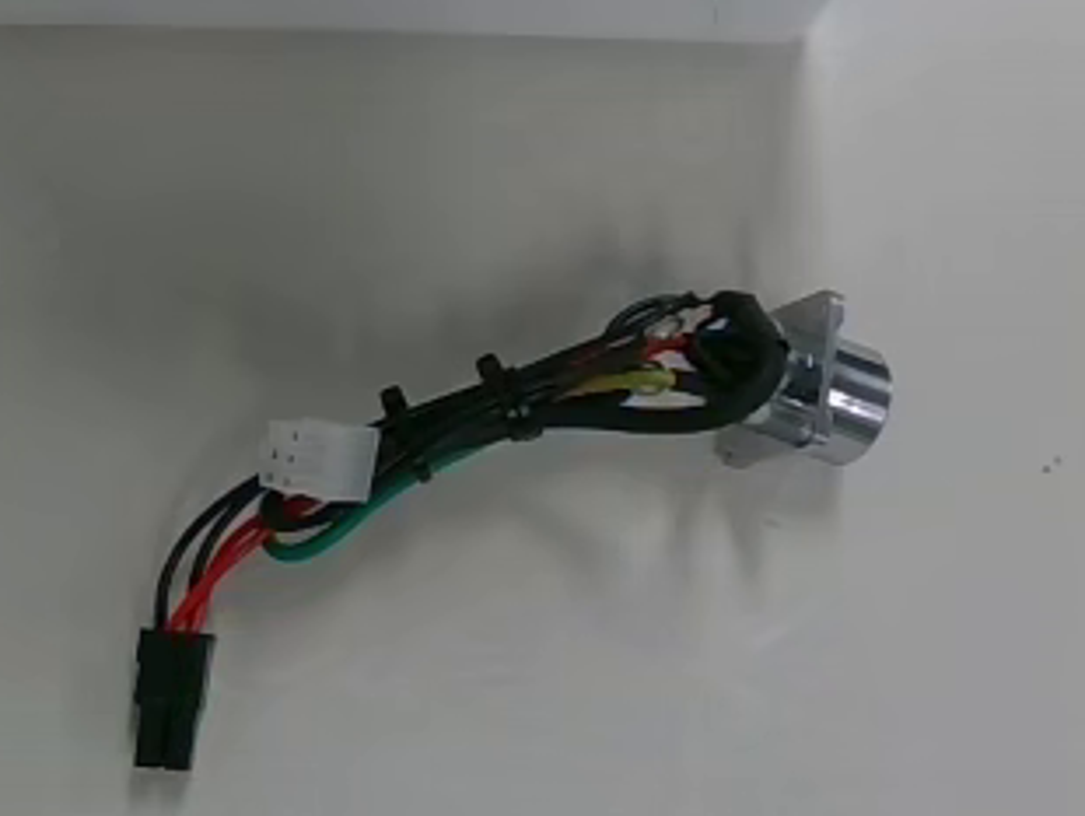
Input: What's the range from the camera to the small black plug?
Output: It's 26.1 cm away.
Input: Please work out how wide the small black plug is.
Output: 1.3 cm
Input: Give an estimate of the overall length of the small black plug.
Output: About 2.5 cm, I think.
